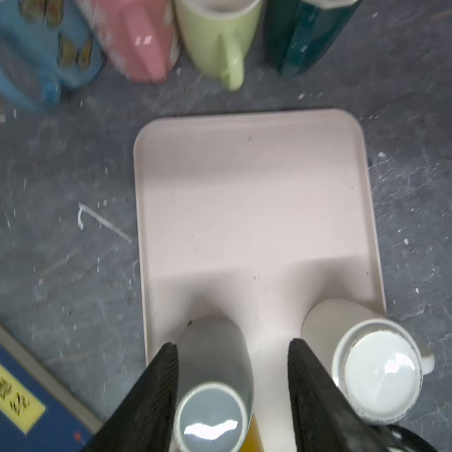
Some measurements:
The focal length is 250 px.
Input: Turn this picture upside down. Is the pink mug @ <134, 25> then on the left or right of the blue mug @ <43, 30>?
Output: Left.
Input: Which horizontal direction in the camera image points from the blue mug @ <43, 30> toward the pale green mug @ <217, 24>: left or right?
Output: Right.
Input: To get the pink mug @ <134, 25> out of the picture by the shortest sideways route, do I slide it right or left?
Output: Left.
